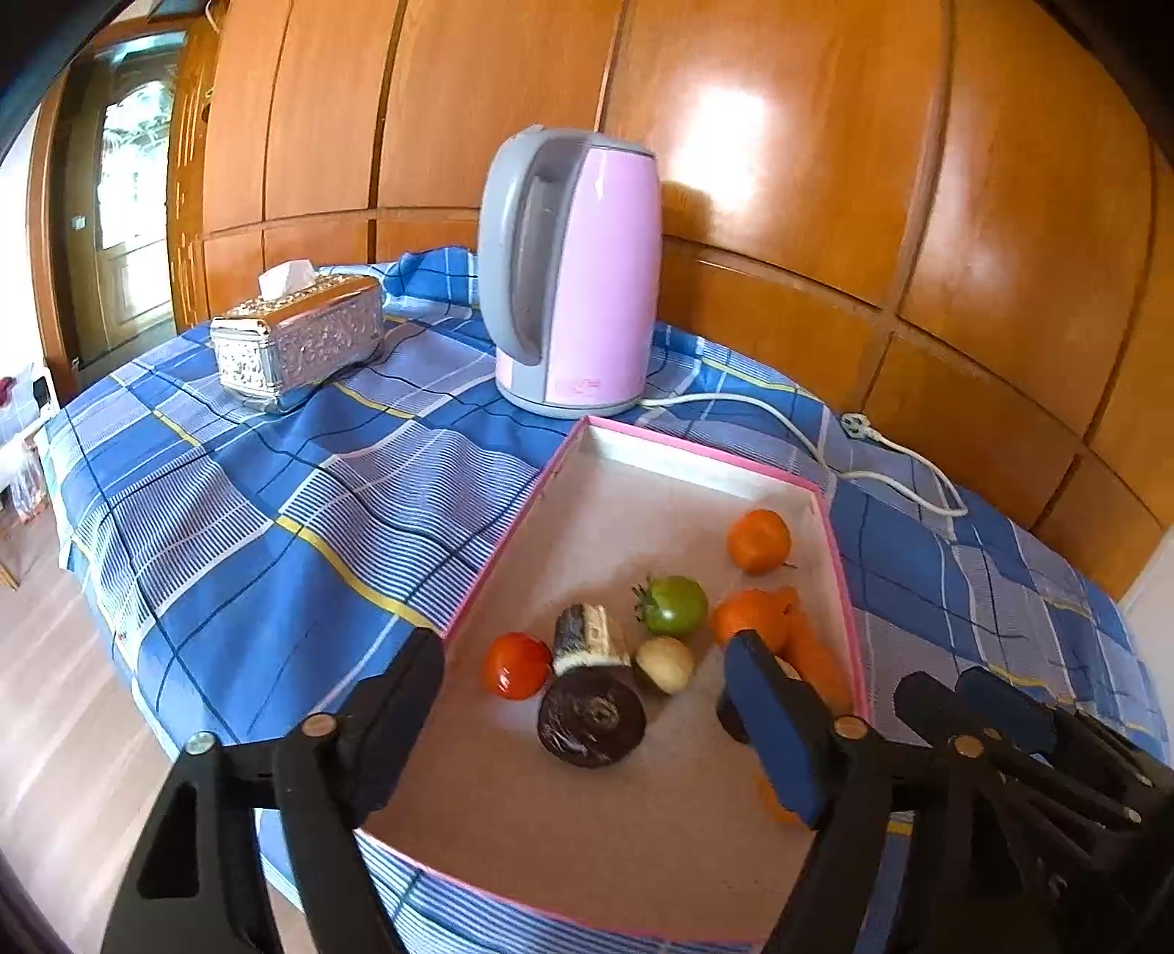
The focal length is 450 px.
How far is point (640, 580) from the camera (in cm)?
24.9
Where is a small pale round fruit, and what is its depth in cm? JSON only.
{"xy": [662, 657], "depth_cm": 18.7}
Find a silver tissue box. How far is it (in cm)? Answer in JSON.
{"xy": [275, 349], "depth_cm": 31.3}
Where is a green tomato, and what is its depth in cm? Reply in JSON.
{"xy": [674, 604], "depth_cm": 20.5}
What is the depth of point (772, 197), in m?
0.385
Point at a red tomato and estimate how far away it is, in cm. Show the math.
Position in the image: (515, 667)
Opposite edges: (487, 652), (545, 681)
Apparent size = √((545 − 487)² + (681 − 652)²) = 65 px
Physical size ≈ 2.7 cm
Depth = focal length × physical size / apparent size = 450 × 2.7 / 65 = 18.7 cm
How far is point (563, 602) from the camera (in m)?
0.230
